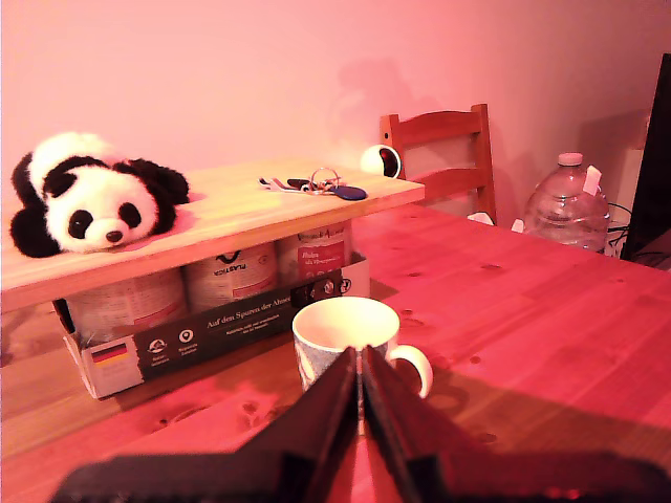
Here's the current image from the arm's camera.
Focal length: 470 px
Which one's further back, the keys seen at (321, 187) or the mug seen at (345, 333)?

The keys, it's more distant.

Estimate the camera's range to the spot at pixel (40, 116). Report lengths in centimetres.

About 63.0 centimetres.

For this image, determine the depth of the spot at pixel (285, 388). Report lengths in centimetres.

It's about 43.0 centimetres away.

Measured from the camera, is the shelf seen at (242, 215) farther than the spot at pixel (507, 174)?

no

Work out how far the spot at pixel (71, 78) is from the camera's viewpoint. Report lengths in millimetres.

The camera is 639 millimetres from the spot at pixel (71, 78).

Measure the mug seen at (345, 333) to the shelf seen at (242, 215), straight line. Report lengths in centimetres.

Straight line: 15.3 centimetres.

